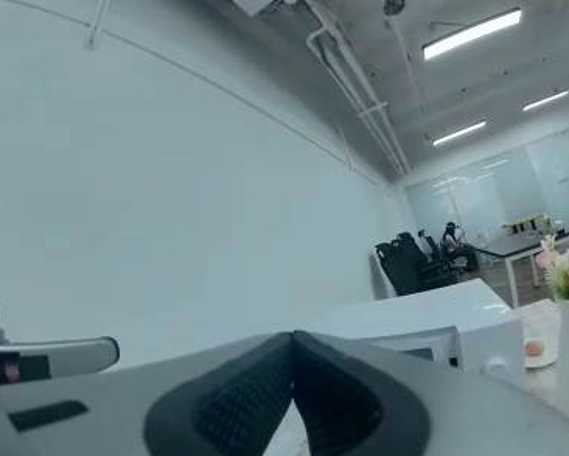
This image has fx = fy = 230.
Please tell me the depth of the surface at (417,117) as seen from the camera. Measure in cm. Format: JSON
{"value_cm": 396.0}
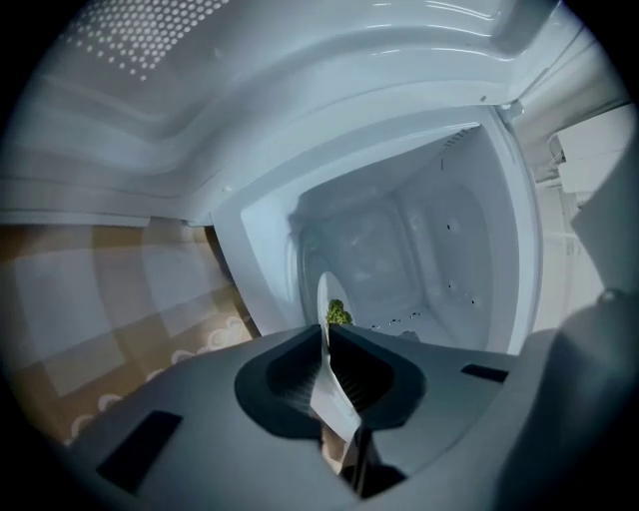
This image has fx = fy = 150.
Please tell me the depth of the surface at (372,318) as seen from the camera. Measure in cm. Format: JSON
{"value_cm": 31.7}
